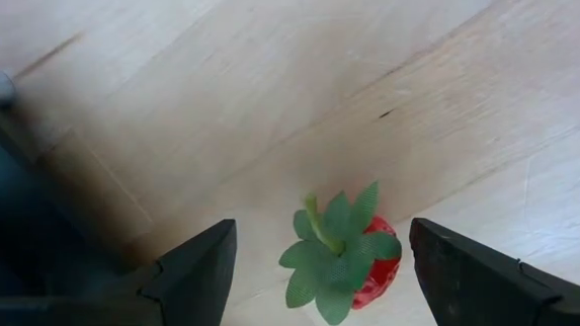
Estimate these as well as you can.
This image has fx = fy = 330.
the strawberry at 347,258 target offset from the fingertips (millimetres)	right 9, down 3 and back 10
